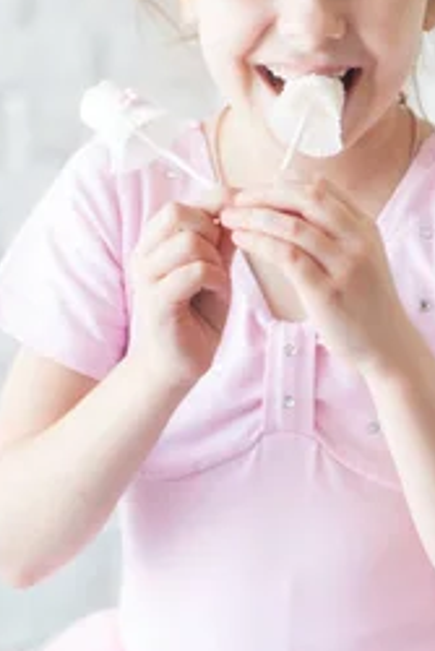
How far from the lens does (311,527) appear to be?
3.78 ft

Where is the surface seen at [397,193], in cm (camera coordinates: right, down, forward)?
(12, -9, 117)

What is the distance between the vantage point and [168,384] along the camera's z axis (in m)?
1.04

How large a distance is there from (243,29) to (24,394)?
11.1 inches

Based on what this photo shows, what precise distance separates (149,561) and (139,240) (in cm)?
22

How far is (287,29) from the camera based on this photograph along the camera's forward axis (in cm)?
105

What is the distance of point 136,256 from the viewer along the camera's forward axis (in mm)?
1043

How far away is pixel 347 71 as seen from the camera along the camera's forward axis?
3.51 ft

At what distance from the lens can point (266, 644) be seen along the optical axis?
116cm

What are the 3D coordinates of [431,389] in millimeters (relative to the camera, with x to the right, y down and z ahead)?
(122, 37, 1021)

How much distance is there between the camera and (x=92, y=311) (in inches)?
45.8

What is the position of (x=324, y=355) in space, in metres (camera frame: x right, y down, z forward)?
(0.07, 0.02, 1.14)

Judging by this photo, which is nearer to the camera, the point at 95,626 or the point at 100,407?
the point at 100,407

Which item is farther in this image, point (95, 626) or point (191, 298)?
point (95, 626)

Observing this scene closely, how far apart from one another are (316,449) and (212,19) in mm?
281

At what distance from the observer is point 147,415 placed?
41.6 inches

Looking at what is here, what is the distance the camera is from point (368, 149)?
1.18m

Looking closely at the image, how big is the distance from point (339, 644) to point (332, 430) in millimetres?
139

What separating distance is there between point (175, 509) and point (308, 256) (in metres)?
0.26

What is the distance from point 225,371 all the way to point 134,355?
0.34 ft
